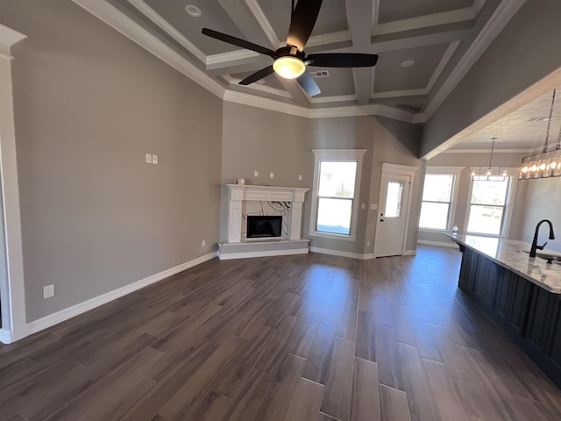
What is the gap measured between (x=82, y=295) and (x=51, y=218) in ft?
2.99

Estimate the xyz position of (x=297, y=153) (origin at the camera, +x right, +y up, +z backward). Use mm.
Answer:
(395, 1325, -5363)

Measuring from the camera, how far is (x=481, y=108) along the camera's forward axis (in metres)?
2.58

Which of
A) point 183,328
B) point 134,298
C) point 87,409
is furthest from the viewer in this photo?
point 134,298

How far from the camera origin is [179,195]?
3752mm

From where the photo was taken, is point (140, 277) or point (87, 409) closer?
point (87, 409)

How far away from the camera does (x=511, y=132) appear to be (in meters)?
4.70

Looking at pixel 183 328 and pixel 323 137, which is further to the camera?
pixel 323 137

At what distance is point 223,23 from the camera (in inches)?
113

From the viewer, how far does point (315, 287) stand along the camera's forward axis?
142 inches

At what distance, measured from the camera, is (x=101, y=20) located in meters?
2.47

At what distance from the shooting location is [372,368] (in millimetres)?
2004

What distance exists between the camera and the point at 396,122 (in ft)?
17.3

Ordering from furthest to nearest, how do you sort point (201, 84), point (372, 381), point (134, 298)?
point (201, 84)
point (134, 298)
point (372, 381)

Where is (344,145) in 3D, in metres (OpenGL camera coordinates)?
(1.42, 1.46, -5.20)

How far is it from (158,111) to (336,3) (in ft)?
8.38

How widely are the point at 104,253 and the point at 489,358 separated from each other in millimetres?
4195

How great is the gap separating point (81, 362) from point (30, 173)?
170cm

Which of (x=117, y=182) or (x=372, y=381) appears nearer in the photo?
(x=372, y=381)

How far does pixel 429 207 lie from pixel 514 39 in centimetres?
595

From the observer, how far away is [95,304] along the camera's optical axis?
2.69m

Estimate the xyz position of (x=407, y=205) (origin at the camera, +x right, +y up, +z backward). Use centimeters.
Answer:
(304, 12, -558)

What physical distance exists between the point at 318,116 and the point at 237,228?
3.12 m
